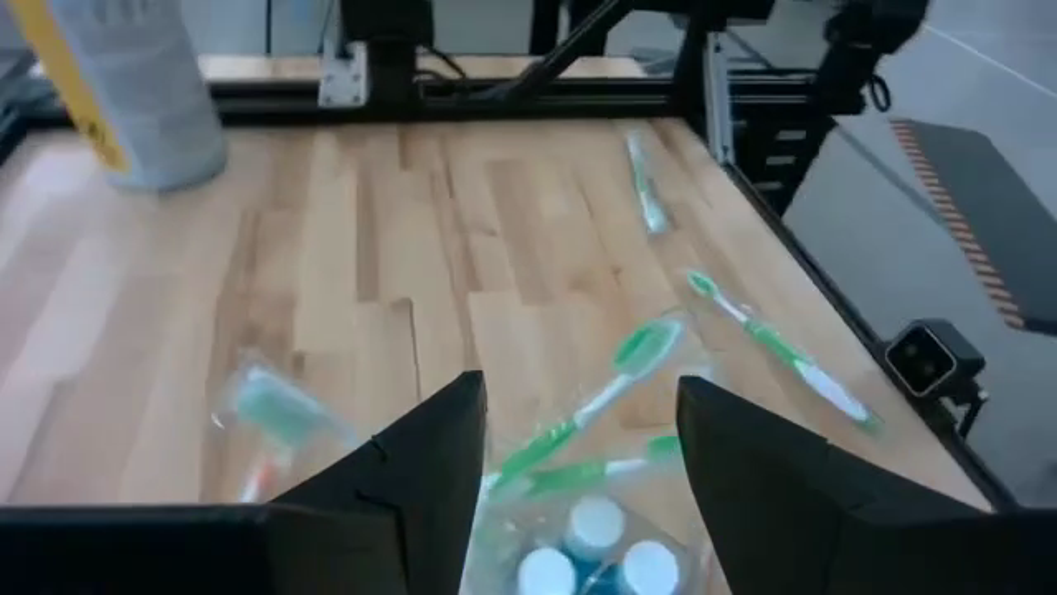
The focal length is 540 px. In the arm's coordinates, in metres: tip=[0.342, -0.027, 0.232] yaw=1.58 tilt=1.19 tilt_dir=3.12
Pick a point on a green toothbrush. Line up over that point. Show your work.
Green toothbrush: at (648, 346)
Going straight down, the gripper lands: below the picture
Offset right in the picture ≈ 0.096 m
Offset up in the picture ≈ 0.221 m
Picture right, in the arm's axes = (cos(yaw), sin(yaw)) = (cos(1.58), sin(1.58)) = (-0.009, 1.000)
Picture up, in the arm's axes = (-sin(yaw), cos(yaw)) = (-1.000, -0.009)
Move = offset right · picture right + offset up · picture up = 0.096 · (-0.009, 1.000) + 0.221 · (-1.000, -0.009) = (-0.222, 0.094) m
Target = tip + move = (0.342, -0.027) + (-0.222, 0.094) = (0.120, 0.067) m
Length of the move = √((-0.222)² + 0.094²) = 0.241 m
Lined up before the move (within 0.02 m)? 0.241 ≥ 0.02, so no
